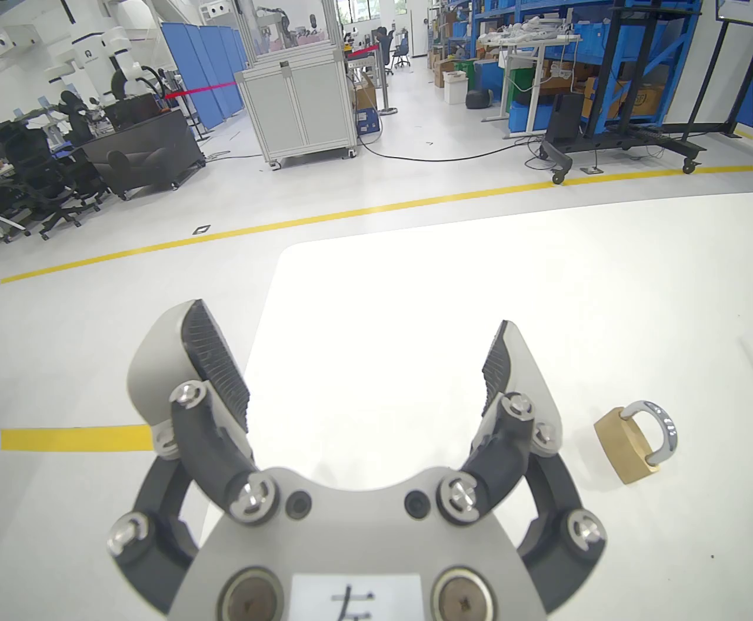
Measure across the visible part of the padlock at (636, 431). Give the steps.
Actual size ≈ 4.4 cm
Edge pixels: (624, 407), (656, 471)
Size in the image = √((656 - 624)² + (471 - 407)²) = 72 px
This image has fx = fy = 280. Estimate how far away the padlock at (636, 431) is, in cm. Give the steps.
Depth = focal length × actual size / size in the image = 280 × 4.4 / 72 = 17.1 cm
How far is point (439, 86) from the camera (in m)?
4.160
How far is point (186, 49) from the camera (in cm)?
388.7
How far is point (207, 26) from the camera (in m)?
4.181
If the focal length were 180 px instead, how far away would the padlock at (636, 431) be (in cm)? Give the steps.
Depth = focal length × actual size / size in the image = 180 × 4.4 / 72 = 11.0 cm
